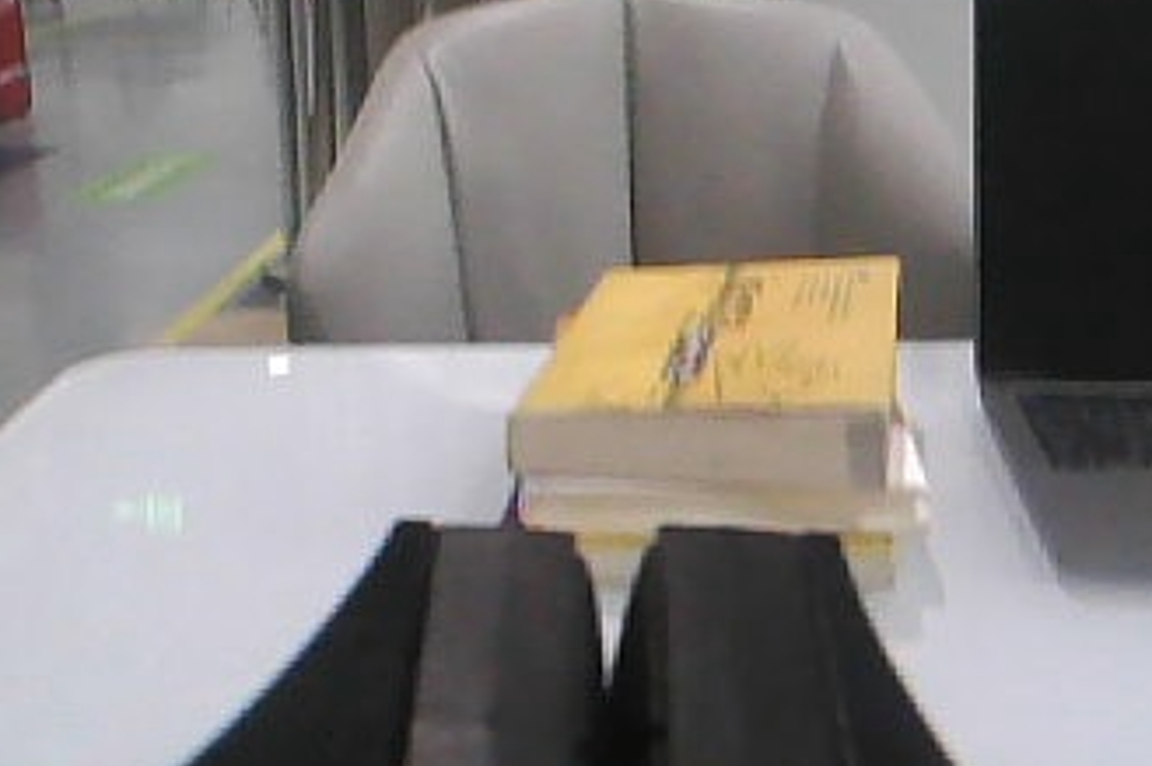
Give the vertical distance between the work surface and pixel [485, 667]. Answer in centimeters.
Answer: 23.5 centimeters
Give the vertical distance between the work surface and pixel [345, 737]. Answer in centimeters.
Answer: 23.6 centimeters
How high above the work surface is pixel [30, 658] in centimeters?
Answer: 0.0 centimeters
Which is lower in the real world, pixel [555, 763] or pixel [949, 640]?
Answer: pixel [949, 640]
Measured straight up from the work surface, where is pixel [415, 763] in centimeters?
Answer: 23.5 centimeters
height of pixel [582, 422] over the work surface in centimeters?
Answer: 6.0 centimeters
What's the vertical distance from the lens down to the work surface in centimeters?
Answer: 28.3 centimeters
